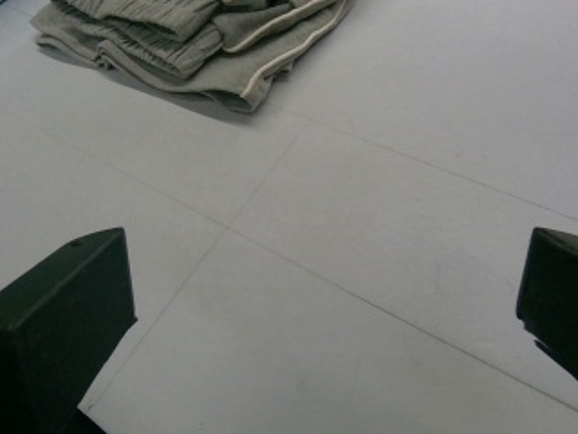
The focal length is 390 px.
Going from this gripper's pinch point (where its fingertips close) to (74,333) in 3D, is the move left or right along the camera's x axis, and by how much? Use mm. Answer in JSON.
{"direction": "left", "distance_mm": 48}

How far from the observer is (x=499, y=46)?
27.9 cm

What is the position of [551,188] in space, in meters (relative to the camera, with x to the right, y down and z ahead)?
(0.145, -0.015, 0.216)

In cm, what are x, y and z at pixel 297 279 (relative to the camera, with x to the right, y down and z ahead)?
(0.4, 3.2, 20.0)

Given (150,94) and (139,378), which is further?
(150,94)

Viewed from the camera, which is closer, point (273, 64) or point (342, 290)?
point (342, 290)

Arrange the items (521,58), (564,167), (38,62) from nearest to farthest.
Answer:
(564,167) → (521,58) → (38,62)

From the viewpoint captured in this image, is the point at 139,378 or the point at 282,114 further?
the point at 282,114

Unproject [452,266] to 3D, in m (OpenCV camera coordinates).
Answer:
(0.082, 0.025, 0.197)

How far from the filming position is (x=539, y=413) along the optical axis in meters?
0.161

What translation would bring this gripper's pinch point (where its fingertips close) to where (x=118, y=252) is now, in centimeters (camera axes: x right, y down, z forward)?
(-4.6, 0.1, -2.5)

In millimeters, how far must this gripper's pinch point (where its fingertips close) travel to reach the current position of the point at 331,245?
97

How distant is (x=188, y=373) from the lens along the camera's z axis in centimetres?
17.9

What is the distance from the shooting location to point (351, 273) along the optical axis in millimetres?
199

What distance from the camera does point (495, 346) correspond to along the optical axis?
0.575 feet

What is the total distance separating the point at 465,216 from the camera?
0.694 ft

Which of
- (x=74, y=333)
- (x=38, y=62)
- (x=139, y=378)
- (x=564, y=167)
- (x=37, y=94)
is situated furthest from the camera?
(x=38, y=62)

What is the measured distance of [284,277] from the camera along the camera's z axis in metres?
0.201

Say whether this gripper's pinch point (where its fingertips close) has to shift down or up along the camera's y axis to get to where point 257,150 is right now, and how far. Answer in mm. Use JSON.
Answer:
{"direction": "up", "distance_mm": 48}

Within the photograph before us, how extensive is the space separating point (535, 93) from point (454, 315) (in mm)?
166

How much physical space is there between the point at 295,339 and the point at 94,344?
0.118 m

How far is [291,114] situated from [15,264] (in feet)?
0.610

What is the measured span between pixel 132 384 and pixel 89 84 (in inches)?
8.86

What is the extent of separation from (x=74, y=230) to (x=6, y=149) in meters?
0.096

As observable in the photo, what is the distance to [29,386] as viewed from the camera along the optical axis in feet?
0.199

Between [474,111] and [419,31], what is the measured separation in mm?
87

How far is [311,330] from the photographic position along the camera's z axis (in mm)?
186
